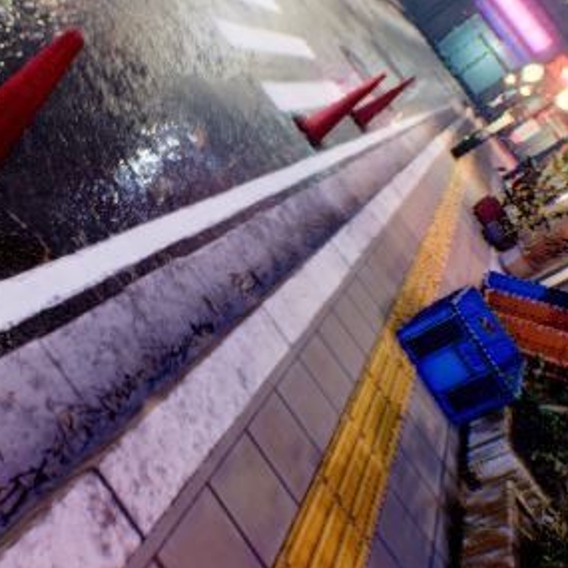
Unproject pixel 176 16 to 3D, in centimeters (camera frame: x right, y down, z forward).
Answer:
(-87, -212, 488)

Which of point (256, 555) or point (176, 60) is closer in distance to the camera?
point (256, 555)

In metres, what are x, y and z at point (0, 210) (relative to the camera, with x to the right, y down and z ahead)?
(-1.01, -0.26, 2.12)

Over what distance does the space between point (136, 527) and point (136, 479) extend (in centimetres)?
13

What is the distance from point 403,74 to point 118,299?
637 inches

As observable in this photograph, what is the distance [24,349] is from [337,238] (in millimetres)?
2730

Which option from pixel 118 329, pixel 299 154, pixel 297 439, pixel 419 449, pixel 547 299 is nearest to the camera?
pixel 118 329

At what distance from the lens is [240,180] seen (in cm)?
409

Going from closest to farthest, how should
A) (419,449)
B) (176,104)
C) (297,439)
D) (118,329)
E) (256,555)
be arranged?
(256,555) < (118,329) < (297,439) < (419,449) < (176,104)

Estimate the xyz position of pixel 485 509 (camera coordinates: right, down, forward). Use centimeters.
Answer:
(89, 103, 320)

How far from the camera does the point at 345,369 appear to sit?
3258mm

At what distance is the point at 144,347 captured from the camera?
2363mm

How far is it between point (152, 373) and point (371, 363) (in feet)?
5.05

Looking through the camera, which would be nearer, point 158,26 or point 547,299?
point 158,26

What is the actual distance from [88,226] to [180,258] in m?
0.55

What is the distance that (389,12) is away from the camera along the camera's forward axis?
29.0 metres

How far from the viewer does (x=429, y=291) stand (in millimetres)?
5453

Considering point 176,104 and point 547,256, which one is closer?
point 176,104

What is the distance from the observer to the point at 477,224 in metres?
10.1

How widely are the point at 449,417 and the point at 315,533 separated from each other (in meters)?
1.96

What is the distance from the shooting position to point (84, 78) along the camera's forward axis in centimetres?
313

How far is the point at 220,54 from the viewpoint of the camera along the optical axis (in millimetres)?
5251

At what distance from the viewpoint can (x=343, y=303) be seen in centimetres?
374
